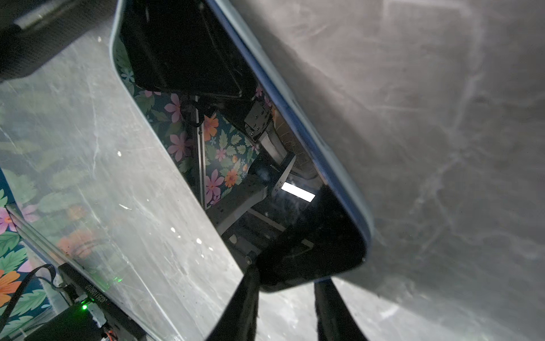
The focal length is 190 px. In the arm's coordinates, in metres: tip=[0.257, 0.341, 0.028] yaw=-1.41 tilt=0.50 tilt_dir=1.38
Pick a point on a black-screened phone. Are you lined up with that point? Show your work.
Black-screened phone: pixel (236, 183)
Spot straight below the gripper: (288, 262)
Error right in the image ≈ -0.034 m
Error up in the image ≈ 0.036 m
Image right, in the arm's axes = (cos(yaw), sin(yaw)) = (cos(-1.41), sin(-1.41)) = (0.160, -0.987)
Image up, in the arm's axes = (-sin(yaw), cos(yaw)) = (0.987, 0.160)
Move = error right × image right + error up × image up = -0.034 × (0.160, -0.987) + 0.036 × (0.987, 0.160) = (0.030, 0.039) m
Target = tip + move = (0.257, 0.341) + (0.030, 0.039) = (0.287, 0.380) m
Distance to move = √(0.030² + 0.039²) = 0.049 m
Lined up (within 0.02 m)? 0.049 ≥ 0.02, so no
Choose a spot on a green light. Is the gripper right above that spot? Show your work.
Green light: pixel (85, 307)
Spot straight below the gripper: (288, 262)
Error right in the image ≈ -0.305 m
Error up in the image ≈ -0.181 m
Image right, in the arm's axes = (cos(yaw), sin(yaw)) = (cos(-1.41), sin(-1.41)) = (0.160, -0.987)
Image up, in the arm's axes = (-sin(yaw), cos(yaw)) = (0.987, 0.160)
Move = error right × image right + error up × image up = -0.305 × (0.160, -0.987) + (-0.181) × (0.987, 0.160) = (-0.227, 0.272) m
Target = tip + move = (0.257, 0.341) + (-0.227, 0.272) = (0.030, 0.613) m
Distance to move = √((-0.227)² + 0.272²) = 0.354 m
Lined up (within 0.02 m)? 0.354 ≥ 0.02, so no
